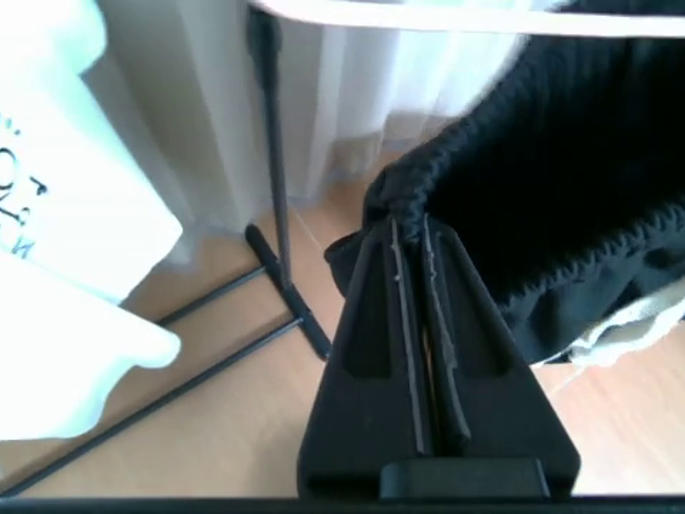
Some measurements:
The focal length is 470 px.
**Question:** I'm checking: the point at [257, 411] further than 64 cm from the camera?
**Answer:** Yes.

**Question:** Camera distance of the point at [122, 100]? Use centimetres. Number only.
**Answer:** 72.6

**Question:** Can you measure the point at [179, 33] to the point at [43, 443]? Use centimetres. Number only.
**Answer:** 85.3

**Question:** Is the point at [43, 443] farther from the camera than the point at [27, 99], or is it the other way around?
**Answer:** point at [43, 443]

**Question:** In the actual world, the point at [167, 132] is how far from the point at [257, 411]? Use centimetres. Number only.
**Answer:** 63.6

**Question:** the depth at the point at [167, 132]? Use centimetres. Number only.
**Answer:** 82.1

**Question:** Which of the point at [179, 33] and the point at [180, 420] is at the front, depth-wise?
**Answer:** point at [179, 33]

**Question:** Give an estimate of the distance between the point at [27, 99] and the point at [122, 100]. Use centimetres. Number only.
**Answer:** 25.7

